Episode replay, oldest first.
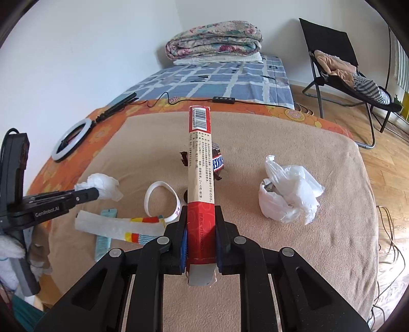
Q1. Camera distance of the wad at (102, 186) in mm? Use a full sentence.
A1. By my estimate, the wad at (102, 186) is 198 mm from the camera.

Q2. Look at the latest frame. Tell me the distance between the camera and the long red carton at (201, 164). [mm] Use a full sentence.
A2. By my estimate, the long red carton at (201, 164) is 113 mm from the camera.

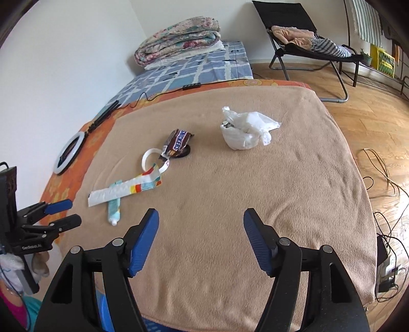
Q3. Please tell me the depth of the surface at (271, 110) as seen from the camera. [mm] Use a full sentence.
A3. Measured from the camera, the surface at (271, 110) is 319 mm away.

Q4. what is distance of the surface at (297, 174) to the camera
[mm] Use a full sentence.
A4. The surface at (297, 174) has a depth from the camera of 217 mm.

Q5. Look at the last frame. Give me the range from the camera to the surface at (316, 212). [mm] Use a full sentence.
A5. By my estimate, the surface at (316, 212) is 173 mm from the camera.

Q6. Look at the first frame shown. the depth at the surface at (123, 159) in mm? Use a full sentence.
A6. Looking through the camera, the surface at (123, 159) is about 327 mm away.

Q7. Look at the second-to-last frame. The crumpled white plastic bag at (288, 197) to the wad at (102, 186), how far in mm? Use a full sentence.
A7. The actual distance between the crumpled white plastic bag at (288, 197) and the wad at (102, 186) is close to 254 mm.

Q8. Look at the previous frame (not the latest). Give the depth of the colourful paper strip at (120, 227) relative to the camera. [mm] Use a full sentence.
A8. The colourful paper strip at (120, 227) lies at roughly 199 mm from the camera.

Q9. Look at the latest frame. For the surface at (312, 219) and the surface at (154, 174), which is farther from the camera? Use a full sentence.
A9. Ranking the surface at (312, 219) and the surface at (154, 174) by depth, the farther comes out as the surface at (154, 174).

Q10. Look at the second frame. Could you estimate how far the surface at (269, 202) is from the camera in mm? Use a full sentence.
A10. The camera sees the surface at (269, 202) at a depth of 205 mm.

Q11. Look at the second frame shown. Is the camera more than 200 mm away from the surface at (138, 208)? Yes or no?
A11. Yes.

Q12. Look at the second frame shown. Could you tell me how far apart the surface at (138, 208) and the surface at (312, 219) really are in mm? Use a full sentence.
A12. The distance from the surface at (138, 208) to the surface at (312, 219) is 278 mm.

